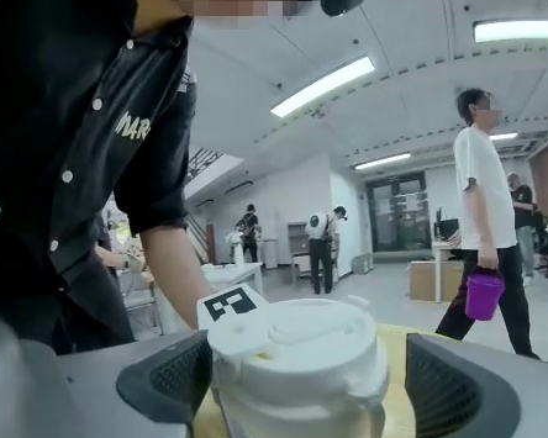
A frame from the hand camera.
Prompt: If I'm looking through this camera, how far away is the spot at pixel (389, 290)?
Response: About 2504 millimeters

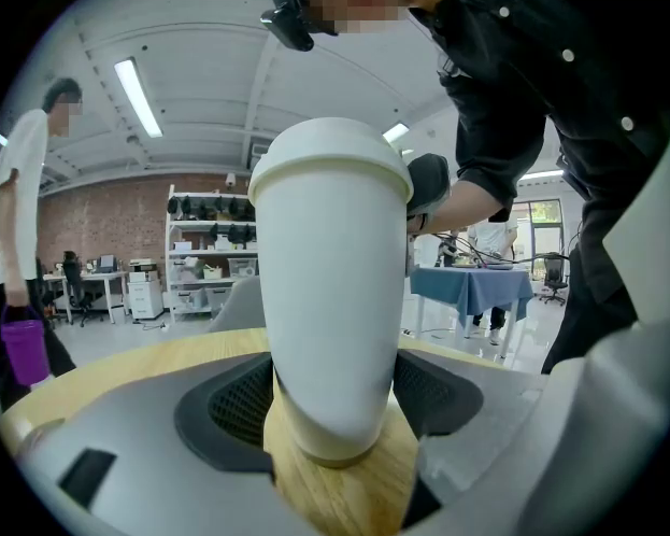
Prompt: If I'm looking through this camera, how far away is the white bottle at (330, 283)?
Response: About 55 millimeters

